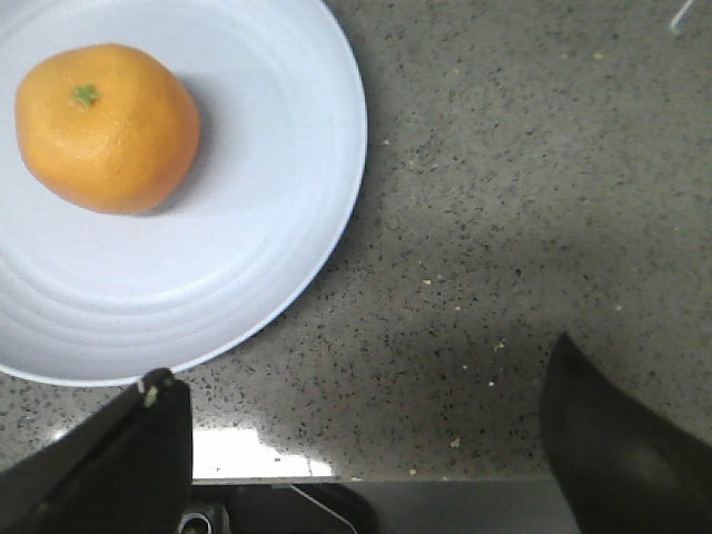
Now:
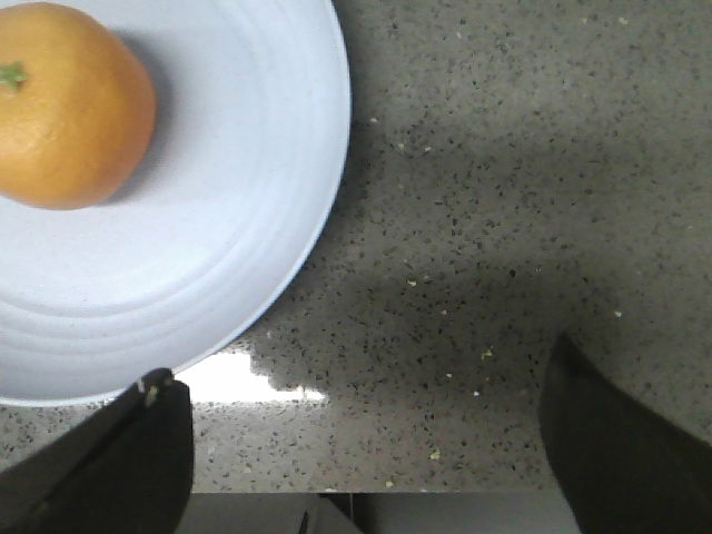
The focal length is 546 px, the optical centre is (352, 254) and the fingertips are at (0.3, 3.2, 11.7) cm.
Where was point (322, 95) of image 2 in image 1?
[341, 119]
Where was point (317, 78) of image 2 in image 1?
[338, 104]
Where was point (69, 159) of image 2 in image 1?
[130, 162]
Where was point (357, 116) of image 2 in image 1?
[372, 139]
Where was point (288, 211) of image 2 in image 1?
[315, 216]
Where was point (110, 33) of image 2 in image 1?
[166, 68]
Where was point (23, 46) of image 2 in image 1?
[96, 72]
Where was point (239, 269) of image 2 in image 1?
[271, 269]
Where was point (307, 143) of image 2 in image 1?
[330, 158]
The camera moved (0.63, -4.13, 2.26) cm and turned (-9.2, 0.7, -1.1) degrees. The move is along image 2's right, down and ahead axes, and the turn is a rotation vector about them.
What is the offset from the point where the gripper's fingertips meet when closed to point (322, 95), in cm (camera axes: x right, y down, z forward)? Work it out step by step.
Same point in image 1: (341, 119)
Lens distortion: small
With the camera's turn undone = (341, 119) rotated by (9.2, -0.7, 1.1) degrees = (337, 21)
Disparity in y = 21 - 95 = -74 px
Pixels from centre = 21 - 254 = -233 px
Depth = (focal length * move down - pixels from centre * move ahead) / disparity = (546 * (-4.13) - (-233) * 2.26) / (-74) = (-2254.98 - (-526.58)) / (-74) = -1728.4 / (-74) = 23.4 cm
Right of the camera = (x - centre x) * depth / focal length = (322 - 352) * 23.4 / 546 = -1.3 cm
Down from the camera = (y - centre y) * depth / focal length = (95 - 254) * 23.4 / 546 = -6.8 cm
From the fingertips = (right, down, depth) - fingertips = (-1.3, -6.8, 23.4) - (0.3, 3.2, 11.7) = (-1.6, -10.0, 11.7) cm
Between the fingers? no
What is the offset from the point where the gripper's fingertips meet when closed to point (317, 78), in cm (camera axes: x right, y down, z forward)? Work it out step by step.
Same point in image 1: (338, 104)
Lens distortion: small
With the camera's turn undone = (338, 104) rotated by (9.2, -0.7, 1.1) degrees = (334, 4)
Disparity in y = 4 - 78 = -74 px
Pixels from centre = 4 - 254 = -250 px
Depth = (focal length * move down - pixels from centre * move ahead) / disparity = (546 * (-4.13) - (-250) * 2.26) / (-74) = (-2254.98 - (-565)) / (-74) = -1689.98 / (-74) = 22.8 cm
Right of the camera = (x - centre x) * depth / focal length = (317 - 352) * 22.8 / 546 = -1.5 cm
Down from the camera = (y - centre y) * depth / focal length = (78 - 254) * 22.8 / 546 = -7.3 cm
From the fingertips = (right, down, depth) - fingertips = (-1.5, -7.3, 22.8) - (0.3, 3.2, 11.7) = (-1.8, -10.5, 11.1) cm
Between the fingers? no
